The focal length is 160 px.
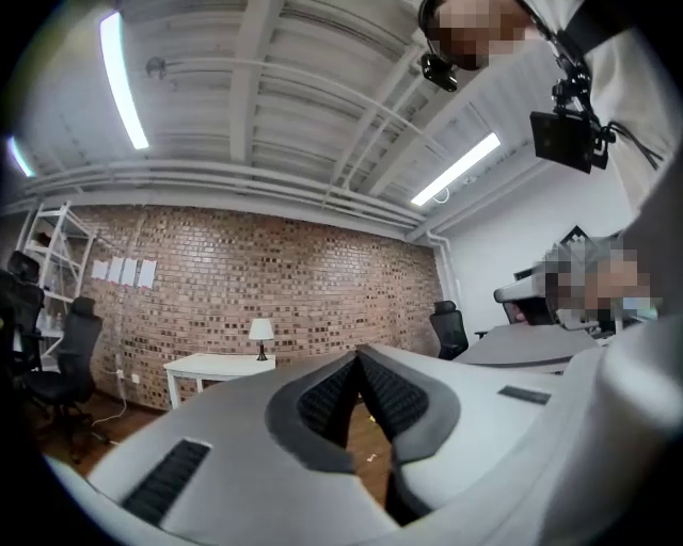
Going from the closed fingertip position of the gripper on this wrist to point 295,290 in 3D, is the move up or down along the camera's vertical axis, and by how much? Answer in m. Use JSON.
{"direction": "down", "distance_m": 0.171}

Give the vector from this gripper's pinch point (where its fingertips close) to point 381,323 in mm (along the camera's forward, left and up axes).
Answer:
(1935, -422, -659)

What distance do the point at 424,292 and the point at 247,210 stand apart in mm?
2869

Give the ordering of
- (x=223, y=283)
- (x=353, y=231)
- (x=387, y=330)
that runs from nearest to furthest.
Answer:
1. (x=223, y=283)
2. (x=387, y=330)
3. (x=353, y=231)

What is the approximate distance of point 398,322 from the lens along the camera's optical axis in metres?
2.172

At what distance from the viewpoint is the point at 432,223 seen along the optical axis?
2.291 meters

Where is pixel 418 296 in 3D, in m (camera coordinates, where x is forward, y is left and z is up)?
(2.505, -1.147, -0.447)

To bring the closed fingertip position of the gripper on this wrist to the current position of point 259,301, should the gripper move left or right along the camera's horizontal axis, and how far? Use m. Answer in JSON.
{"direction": "left", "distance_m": 0.903}

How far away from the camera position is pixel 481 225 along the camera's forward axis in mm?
2138

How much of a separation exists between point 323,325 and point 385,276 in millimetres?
1133

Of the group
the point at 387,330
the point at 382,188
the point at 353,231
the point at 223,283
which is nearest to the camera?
the point at 223,283

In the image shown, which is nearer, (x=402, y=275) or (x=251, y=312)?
(x=251, y=312)

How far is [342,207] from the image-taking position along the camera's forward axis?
7.128 ft

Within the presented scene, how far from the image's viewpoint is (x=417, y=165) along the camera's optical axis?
1806 millimetres

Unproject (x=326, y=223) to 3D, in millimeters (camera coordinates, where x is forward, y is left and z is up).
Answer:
(2089, 305, 621)

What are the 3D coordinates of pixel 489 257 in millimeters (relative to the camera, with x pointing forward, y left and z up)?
(2041, -2185, 192)

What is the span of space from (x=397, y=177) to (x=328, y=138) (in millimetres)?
1074

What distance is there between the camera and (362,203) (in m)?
2.163

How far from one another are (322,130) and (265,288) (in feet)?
5.705

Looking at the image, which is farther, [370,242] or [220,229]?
[370,242]

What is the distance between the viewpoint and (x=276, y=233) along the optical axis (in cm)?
176.6

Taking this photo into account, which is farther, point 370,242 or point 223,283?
point 370,242

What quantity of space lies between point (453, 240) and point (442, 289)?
955 millimetres

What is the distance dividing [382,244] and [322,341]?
164.9 centimetres

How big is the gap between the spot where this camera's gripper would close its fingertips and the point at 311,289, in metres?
1.720

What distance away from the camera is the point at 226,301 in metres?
1.332

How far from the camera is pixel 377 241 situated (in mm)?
2443
